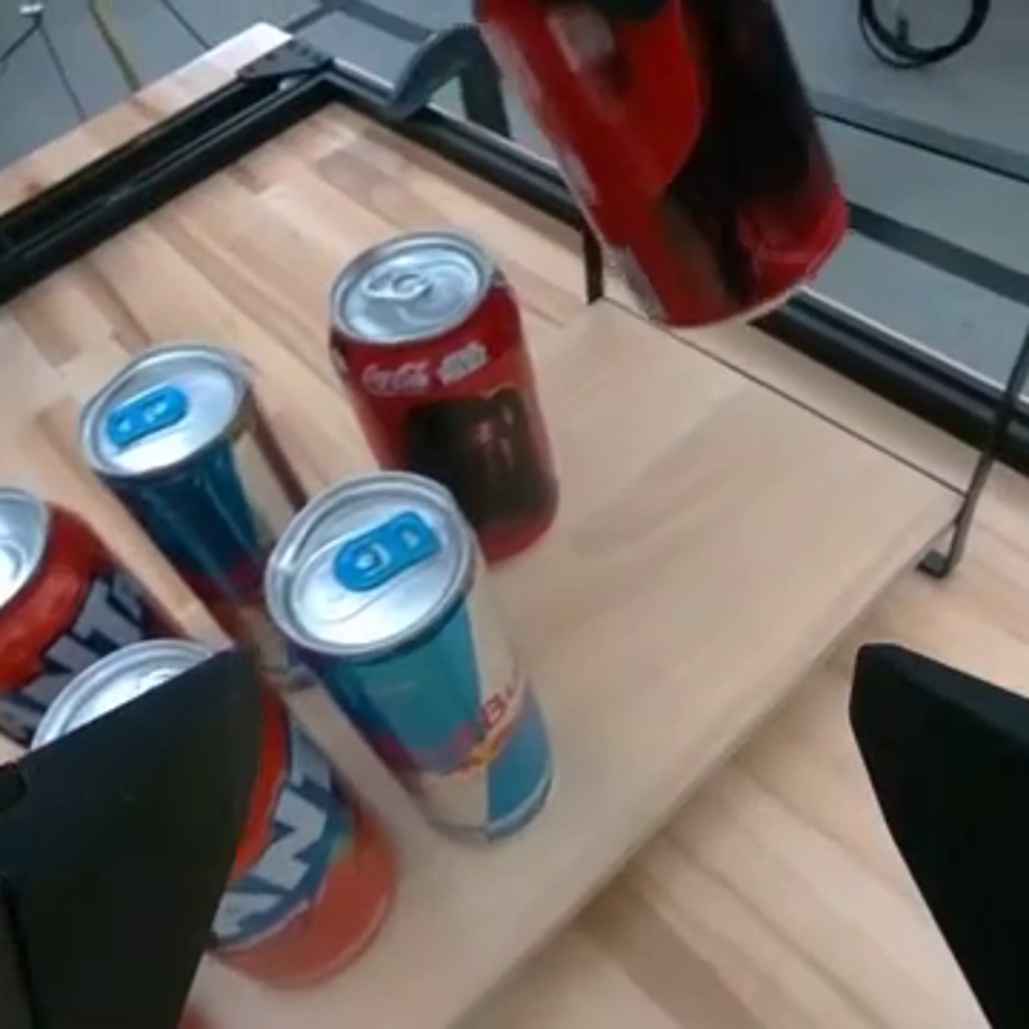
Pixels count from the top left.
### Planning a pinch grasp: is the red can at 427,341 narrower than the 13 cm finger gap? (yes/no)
yes

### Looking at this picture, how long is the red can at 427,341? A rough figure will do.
13 cm

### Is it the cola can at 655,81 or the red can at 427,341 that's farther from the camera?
the red can

